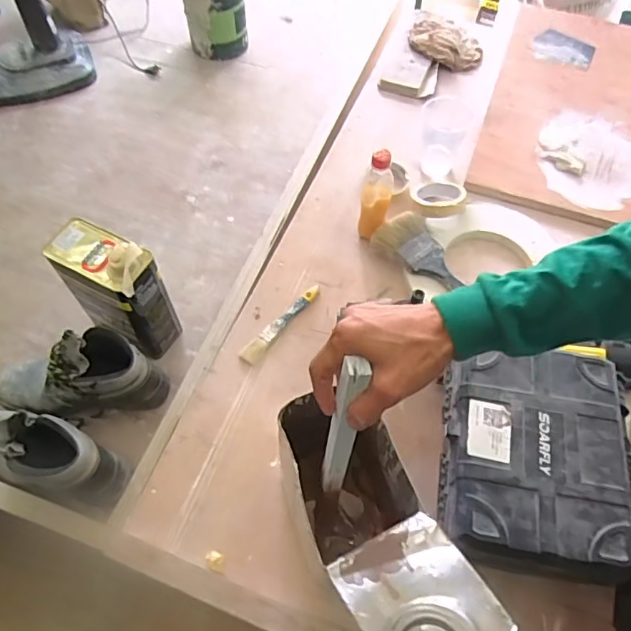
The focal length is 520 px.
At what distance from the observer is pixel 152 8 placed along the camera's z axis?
157.4 cm

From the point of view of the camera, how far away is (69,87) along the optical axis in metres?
1.396

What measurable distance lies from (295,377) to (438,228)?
0.365 m

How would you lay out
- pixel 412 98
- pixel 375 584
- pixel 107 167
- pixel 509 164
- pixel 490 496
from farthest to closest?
pixel 107 167 → pixel 412 98 → pixel 509 164 → pixel 490 496 → pixel 375 584

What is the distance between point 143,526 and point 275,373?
0.274 meters

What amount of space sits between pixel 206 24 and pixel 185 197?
52.6 cm

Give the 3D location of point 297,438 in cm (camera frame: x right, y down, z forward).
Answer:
(-2.3, 15.9, 67.6)

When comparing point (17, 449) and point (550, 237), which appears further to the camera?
point (550, 237)

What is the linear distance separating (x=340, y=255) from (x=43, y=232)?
0.695 m

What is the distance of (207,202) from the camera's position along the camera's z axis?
1219 mm

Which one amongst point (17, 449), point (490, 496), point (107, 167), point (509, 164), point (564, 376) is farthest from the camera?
point (107, 167)

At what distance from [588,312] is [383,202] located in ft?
1.761

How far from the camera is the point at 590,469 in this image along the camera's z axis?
0.597 meters

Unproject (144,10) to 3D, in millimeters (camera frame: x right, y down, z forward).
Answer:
(-513, -918, 1571)

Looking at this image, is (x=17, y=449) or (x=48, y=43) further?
(x=48, y=43)

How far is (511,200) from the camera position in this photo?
97.5cm

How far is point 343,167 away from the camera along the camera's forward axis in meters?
1.009

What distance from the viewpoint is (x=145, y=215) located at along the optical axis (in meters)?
1.194

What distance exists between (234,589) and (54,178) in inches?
40.24

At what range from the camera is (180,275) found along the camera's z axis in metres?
1.125

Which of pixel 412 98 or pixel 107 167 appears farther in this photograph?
pixel 107 167

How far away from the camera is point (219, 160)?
1.274 metres

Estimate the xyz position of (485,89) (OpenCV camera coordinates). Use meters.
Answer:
(0.382, -0.509, 1.173)
